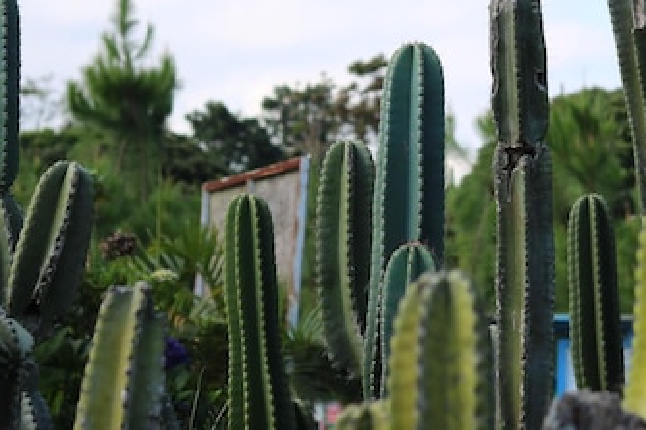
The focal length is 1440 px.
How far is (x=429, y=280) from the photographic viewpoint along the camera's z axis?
116cm

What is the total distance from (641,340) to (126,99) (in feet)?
35.1

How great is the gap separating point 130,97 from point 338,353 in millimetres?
9645

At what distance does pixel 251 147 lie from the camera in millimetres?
34642

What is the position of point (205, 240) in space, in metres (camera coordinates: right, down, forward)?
(-0.54, 0.11, 6.65)

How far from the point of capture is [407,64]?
2204mm

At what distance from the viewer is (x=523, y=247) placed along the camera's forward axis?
208cm

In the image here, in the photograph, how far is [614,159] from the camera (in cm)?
1197

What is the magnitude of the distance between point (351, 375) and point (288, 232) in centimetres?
541

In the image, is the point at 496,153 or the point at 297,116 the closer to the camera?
the point at 496,153

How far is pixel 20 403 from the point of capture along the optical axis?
6.29 ft

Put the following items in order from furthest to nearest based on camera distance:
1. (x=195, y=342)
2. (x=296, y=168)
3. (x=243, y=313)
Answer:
(x=296, y=168)
(x=195, y=342)
(x=243, y=313)

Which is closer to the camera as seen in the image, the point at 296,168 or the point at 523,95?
the point at 523,95

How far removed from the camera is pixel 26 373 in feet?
6.24

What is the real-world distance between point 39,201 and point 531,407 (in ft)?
2.52

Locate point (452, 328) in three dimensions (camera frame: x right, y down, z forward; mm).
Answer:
(103, 91, 1151)

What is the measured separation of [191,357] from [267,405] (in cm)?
317

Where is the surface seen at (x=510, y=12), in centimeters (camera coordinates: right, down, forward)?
(28, -30, 214)

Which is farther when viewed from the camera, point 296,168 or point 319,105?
point 319,105

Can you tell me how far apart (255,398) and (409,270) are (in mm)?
293

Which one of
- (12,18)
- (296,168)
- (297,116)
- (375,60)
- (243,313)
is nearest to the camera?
(243,313)

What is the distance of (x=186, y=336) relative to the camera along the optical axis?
5063 mm

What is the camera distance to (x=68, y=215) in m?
2.10
